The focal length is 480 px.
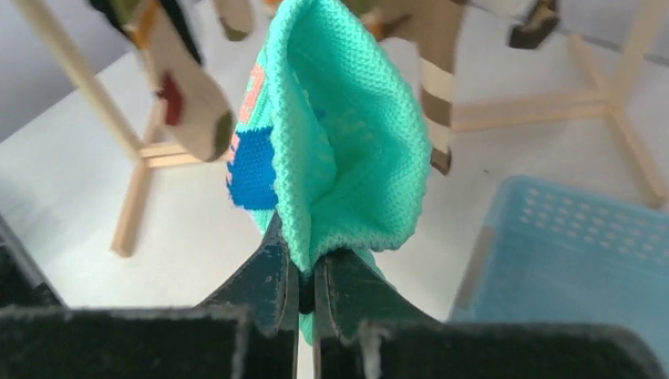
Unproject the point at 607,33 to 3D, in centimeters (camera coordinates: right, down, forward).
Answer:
(37.3, -21.4, 65.5)

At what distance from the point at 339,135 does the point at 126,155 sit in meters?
0.617

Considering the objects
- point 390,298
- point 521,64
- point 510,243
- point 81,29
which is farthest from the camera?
point 81,29

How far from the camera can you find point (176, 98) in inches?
15.13

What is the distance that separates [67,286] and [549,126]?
59.9 cm

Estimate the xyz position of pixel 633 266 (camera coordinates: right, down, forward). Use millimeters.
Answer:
(280, 72, 464)

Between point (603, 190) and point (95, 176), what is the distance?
62.9 centimetres

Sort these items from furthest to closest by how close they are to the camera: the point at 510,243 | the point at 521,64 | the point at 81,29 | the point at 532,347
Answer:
the point at 81,29 → the point at 521,64 → the point at 510,243 → the point at 532,347

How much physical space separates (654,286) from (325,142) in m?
0.457

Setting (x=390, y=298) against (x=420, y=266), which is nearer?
(x=390, y=298)

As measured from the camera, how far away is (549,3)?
1.391 ft

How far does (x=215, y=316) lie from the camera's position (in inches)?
1.37

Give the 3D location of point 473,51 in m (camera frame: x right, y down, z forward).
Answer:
(0.194, -0.194, 0.667)

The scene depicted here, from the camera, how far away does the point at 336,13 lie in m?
0.097

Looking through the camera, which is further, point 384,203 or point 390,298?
point 384,203

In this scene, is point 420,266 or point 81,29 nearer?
point 420,266

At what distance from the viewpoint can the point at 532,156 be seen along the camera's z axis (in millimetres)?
554

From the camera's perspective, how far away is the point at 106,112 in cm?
53.0

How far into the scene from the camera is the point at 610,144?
21.53 inches

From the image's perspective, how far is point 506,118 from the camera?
586mm

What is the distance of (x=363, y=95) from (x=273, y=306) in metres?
0.055

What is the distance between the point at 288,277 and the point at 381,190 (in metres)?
0.035

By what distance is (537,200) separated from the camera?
47.4 cm
